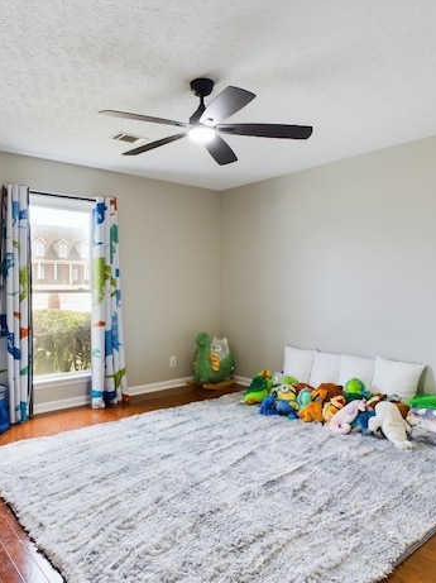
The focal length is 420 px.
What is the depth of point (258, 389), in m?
4.46
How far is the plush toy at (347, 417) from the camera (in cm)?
356.2
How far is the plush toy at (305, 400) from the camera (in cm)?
393.9
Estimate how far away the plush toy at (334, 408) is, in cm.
372.1
